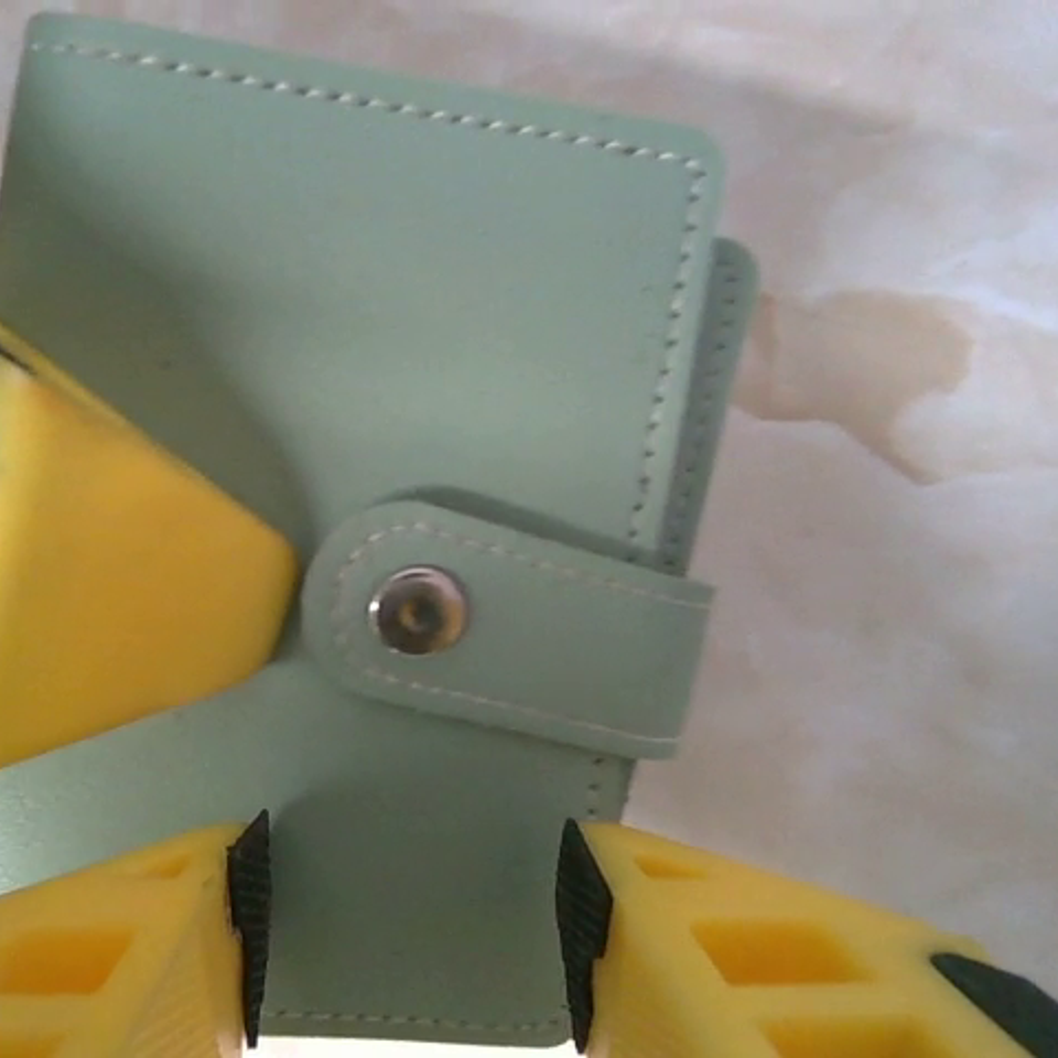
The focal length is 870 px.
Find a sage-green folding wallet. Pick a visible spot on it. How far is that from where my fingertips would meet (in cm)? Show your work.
Where the fingertips would meet: at (413, 865), depth ≈ 9.3 cm
Sage-green folding wallet: at (430, 318), depth ≈ 8.8 cm
Ahead = object depth − fingertip depth = 8.8 − 9.3 = -0.5 cm
Right of the fingertips ≈ 0.2 cm
Down from the fingertips ≈ -5.8 cm
Straight-line distance = √(ahead² + right² + down²) = √((-0.5)² + 0.2² + (-5.8)²) = 5.8 cm
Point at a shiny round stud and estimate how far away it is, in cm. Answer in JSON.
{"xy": [419, 605], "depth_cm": 8.9}
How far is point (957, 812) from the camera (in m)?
0.13
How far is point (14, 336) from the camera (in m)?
0.08
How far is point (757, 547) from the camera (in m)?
0.14
